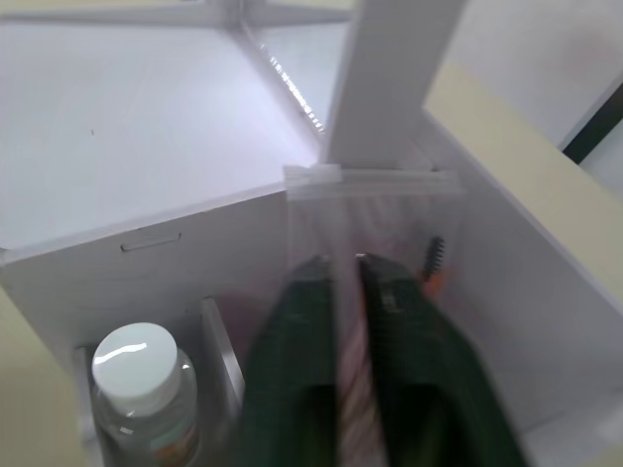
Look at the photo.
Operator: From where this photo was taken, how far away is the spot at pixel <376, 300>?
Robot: 7.5 centimetres
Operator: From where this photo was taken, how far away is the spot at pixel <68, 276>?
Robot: 12.5 centimetres
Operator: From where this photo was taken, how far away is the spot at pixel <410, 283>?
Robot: 7.7 centimetres
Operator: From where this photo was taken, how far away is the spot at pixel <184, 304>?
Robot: 16.0 centimetres
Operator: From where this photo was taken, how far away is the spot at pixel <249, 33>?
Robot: 23.6 centimetres
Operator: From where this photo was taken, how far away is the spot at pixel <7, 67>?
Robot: 17.1 centimetres
